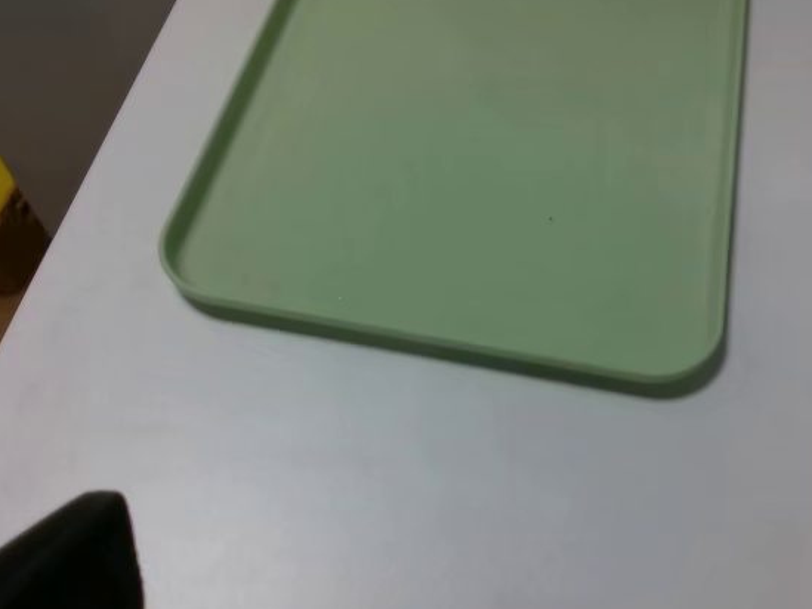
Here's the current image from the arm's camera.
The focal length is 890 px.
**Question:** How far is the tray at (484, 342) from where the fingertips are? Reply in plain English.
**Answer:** I'd put it at 10 inches.

